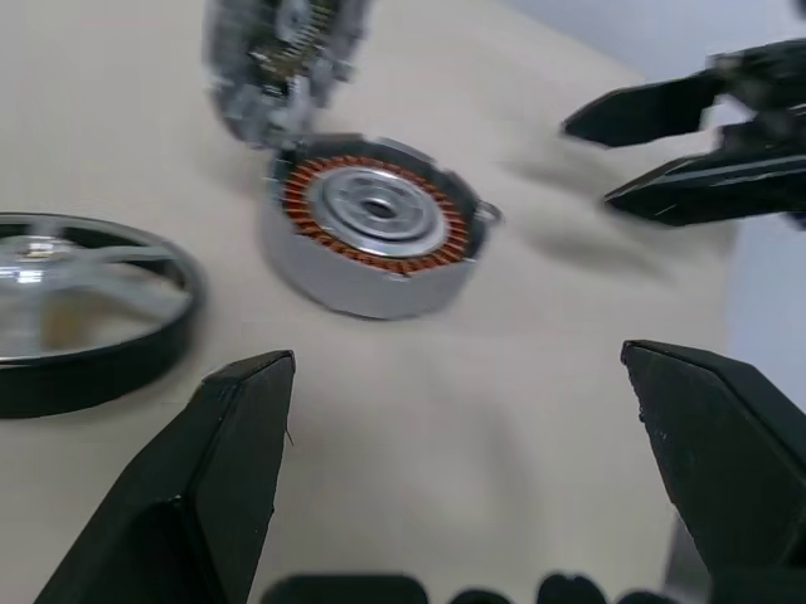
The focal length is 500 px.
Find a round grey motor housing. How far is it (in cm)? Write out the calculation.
Pixel: (375, 232)
Opposite edges: (270, 175), (467, 278)
Size in pixels = √((467 - 270)² + (278 - 175)²) = 222 px
Actual size ≈ 7.9 cm
Depth = focal length × actual size / size in pixels = 500 × 7.9 / 222 = 17.8 cm
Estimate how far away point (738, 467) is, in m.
0.068
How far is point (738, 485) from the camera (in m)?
0.068
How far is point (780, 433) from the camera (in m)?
0.062
